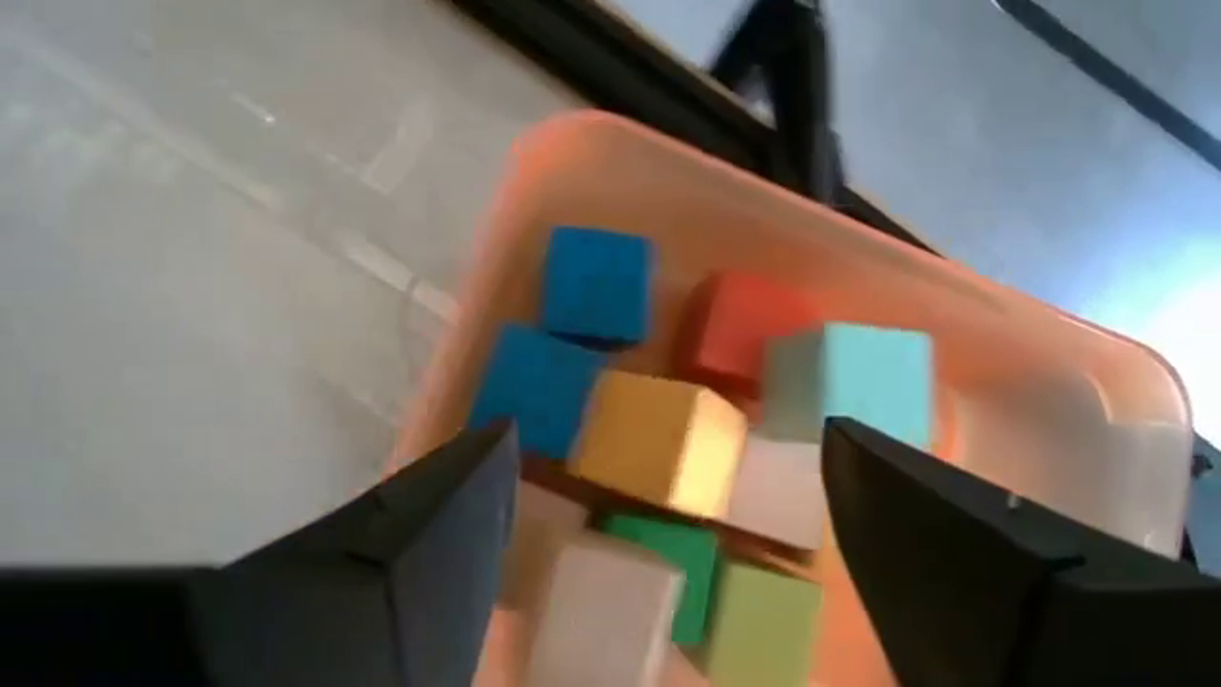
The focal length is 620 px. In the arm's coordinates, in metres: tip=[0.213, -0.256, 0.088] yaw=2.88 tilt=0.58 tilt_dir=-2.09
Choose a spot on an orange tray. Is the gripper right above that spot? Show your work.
Orange tray: at (1069, 413)
Spot straight below the gripper: (621, 452)
Gap right in the picture ≈ 0.149 m
Gap up in the picture ≈ 0.014 m
Picture right, in the arm's axes = (cos(yaw), sin(yaw)) = (cos(2.88), sin(2.88)) = (-0.966, 0.259)
Picture up, in the arm's axes = (-sin(yaw), cos(yaw)) = (-0.259, -0.966)
Move = gap right × picture right + gap up × picture up = 0.149 × (-0.966, 0.259) + 0.014 × (-0.259, -0.966) = (-0.148, 0.025) m
New position = tip + move = (0.213, -0.256) + (-0.148, 0.025) = (0.065, -0.231) m
Length of the move = √((-0.148)² + 0.025²) = 0.150 m
Lined up (within 0.02 m)? 0.150 ≥ 0.02, so no
